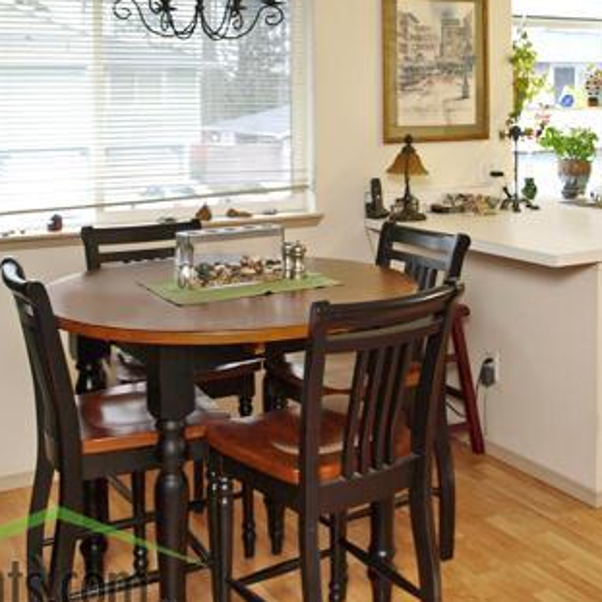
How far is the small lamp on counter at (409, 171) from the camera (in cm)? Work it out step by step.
Opposite edges: (407, 135), (407, 222)
Real size ≈ 38.0 cm
Size in pixels = 222 - 135 = 87 px
Focal length ≈ 990 px
Distance from the camera = focal length * real size / size in pixels = 990 * 38.0 / 87 = 432.4 cm
